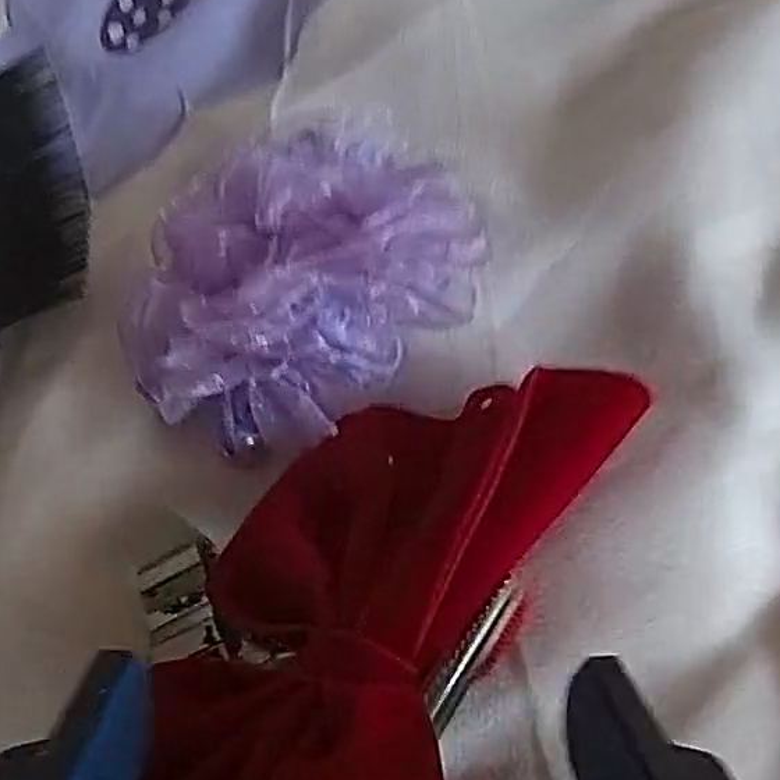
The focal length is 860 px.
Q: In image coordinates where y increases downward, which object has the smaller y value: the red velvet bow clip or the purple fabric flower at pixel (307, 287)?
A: the purple fabric flower
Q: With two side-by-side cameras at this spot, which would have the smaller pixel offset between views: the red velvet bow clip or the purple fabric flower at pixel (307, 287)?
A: the purple fabric flower
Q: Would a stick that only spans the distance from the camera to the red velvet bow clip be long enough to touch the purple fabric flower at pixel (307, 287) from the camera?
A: no
